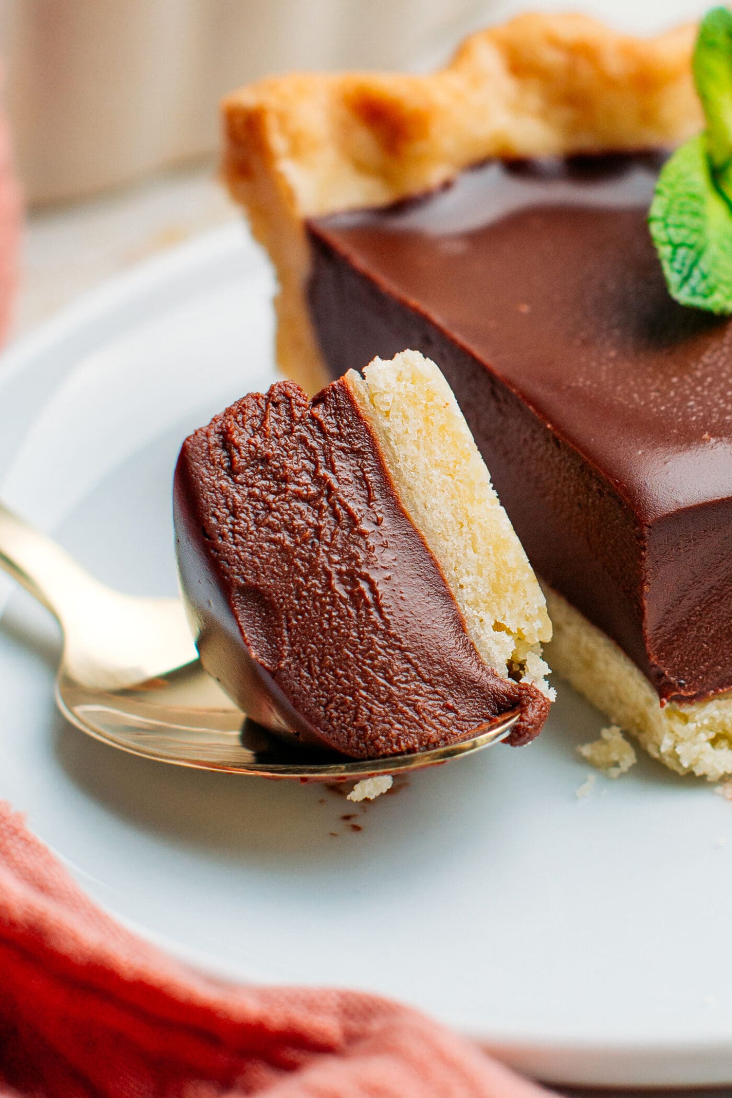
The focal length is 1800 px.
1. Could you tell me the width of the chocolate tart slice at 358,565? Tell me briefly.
The chocolate tart slice at 358,565: about 0.036m.
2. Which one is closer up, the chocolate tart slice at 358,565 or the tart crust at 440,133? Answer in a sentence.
The chocolate tart slice sits closer.
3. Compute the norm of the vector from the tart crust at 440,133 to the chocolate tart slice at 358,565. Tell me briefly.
Estimated: 0.088m.
